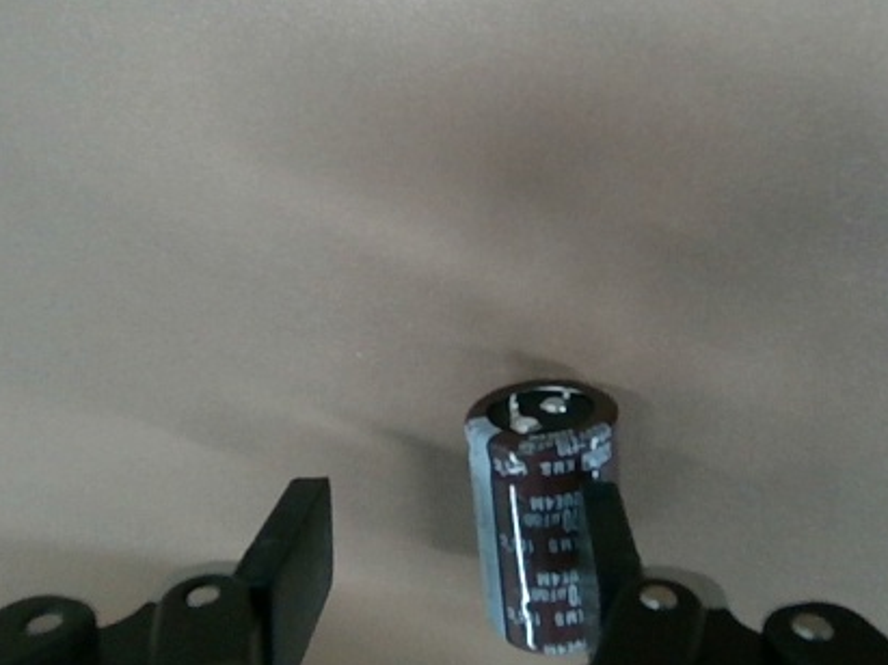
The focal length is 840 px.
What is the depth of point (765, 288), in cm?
17.1
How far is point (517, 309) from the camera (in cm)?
17.5
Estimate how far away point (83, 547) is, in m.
0.197
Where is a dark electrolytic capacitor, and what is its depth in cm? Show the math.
Pixel: (536, 432)
Edge pixels: (533, 650), (542, 380)
Apparent span = √((542 - 533)² + (650 - 380)²) = 270 px
True span ≈ 5.2 cm
Depth = focal length · true span / apparent span = 840 · 5.2 / 270 = 16.2 cm
